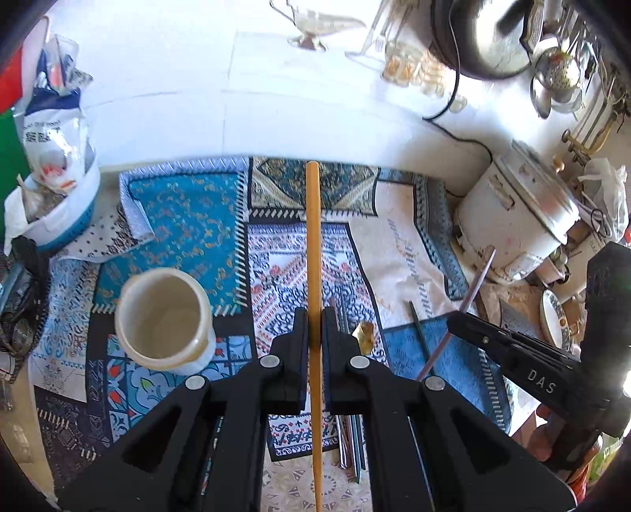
How far back from the lens is the white cup seen at column 163, row 319?
(A) 11 in
(B) 8 in
Answer: B
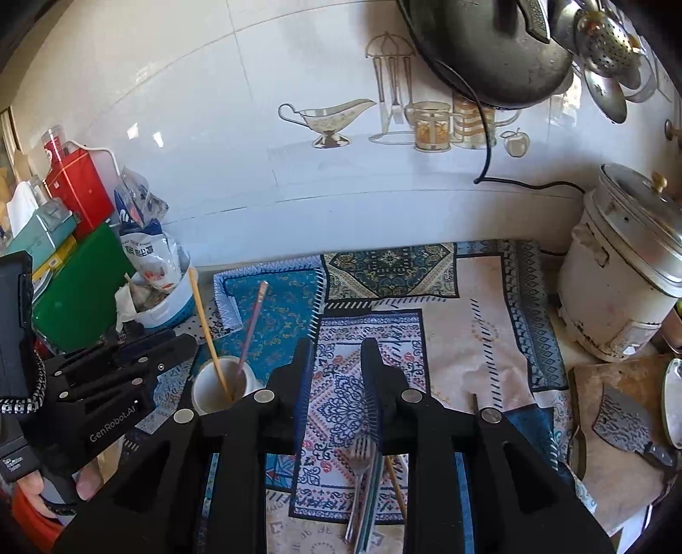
How far back from the lens is the metal fork seen at column 358, row 465?
(A) 19 in
(B) 11 in
Answer: B
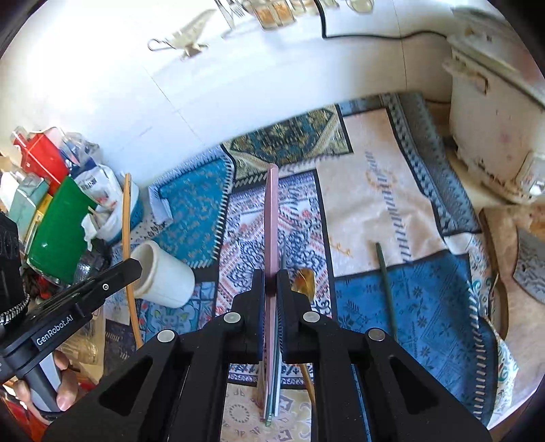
How far back from the lens is the spot at pixel column 89, row 233?
(A) 30 in
(B) 16 in
(C) 8 in
Answer: B
